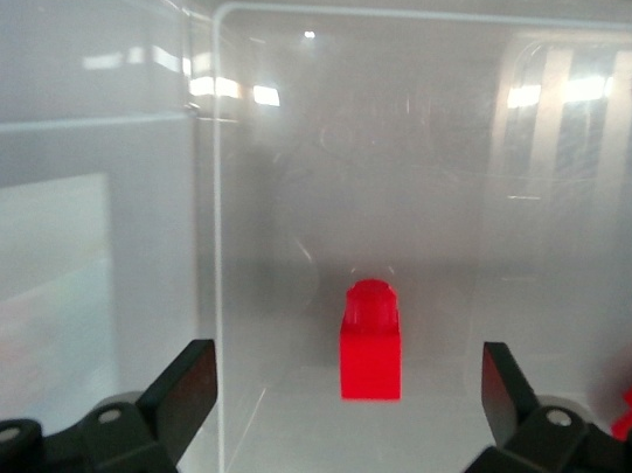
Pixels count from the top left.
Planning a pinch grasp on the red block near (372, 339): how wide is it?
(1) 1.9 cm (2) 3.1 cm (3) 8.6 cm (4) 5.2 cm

2

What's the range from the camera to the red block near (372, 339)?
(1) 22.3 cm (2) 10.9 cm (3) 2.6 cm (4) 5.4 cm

1

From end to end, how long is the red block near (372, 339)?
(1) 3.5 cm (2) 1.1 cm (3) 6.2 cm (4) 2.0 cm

3

